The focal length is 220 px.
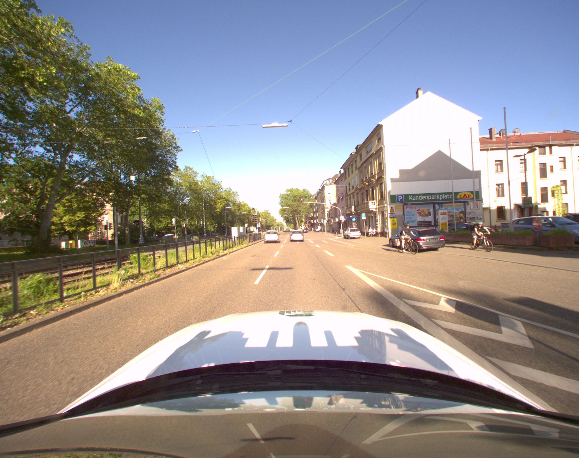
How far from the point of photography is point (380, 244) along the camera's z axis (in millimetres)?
19248

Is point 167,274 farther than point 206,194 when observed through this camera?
No

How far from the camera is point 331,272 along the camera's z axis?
7663 mm

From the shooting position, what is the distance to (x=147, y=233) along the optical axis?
111ft

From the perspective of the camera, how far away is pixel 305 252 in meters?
13.9

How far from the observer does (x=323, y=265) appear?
9.00m

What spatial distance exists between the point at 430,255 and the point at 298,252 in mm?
7433

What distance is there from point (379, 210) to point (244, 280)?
2588 centimetres

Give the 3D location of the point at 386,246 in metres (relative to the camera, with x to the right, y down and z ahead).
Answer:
(7.63, 1.53, 17.77)

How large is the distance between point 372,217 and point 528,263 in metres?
24.0

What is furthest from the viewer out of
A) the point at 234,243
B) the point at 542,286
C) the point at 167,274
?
the point at 234,243

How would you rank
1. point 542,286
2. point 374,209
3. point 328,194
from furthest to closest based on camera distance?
point 328,194, point 374,209, point 542,286

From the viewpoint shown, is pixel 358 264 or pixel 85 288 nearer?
pixel 85 288

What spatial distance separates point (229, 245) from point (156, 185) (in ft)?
71.1

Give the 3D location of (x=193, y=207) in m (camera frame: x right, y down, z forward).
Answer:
(-27.11, -5.45, 58.78)

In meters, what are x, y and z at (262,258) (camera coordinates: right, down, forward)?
(-1.65, 1.60, 11.43)

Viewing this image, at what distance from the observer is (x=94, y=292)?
197 inches

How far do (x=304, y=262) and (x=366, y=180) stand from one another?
2703 cm

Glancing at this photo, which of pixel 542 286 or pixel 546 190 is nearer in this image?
pixel 542 286

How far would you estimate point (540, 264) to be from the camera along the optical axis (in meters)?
8.29

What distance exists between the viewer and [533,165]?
1247 inches

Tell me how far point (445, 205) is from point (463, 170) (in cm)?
481

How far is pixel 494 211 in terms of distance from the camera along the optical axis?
104 ft
